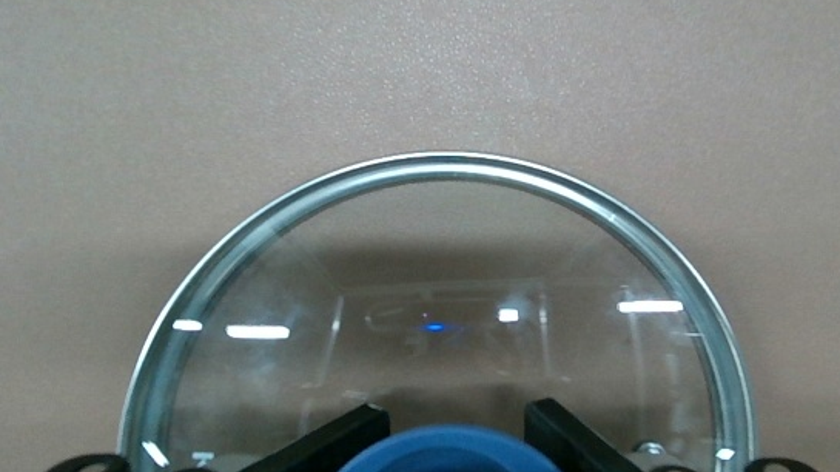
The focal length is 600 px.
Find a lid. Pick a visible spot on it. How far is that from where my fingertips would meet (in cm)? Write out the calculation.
Where the fingertips would meet: at (460, 410), depth ≈ 16.4 cm
Lid: at (440, 289), depth ≈ 16.5 cm
Ahead = object depth - fingertip depth = 16.5 - 16.4 = 0.1 cm
Right of the fingertips ≈ -0.6 cm
Down from the fingertips ≈ -3.3 cm
Total distance = √(ahead² + right² + down²) = √(0.1² + (-0.6)² + (-3.3)²) = 3.4 cm
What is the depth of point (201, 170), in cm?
16.0
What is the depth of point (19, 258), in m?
0.157
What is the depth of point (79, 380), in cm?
15.9
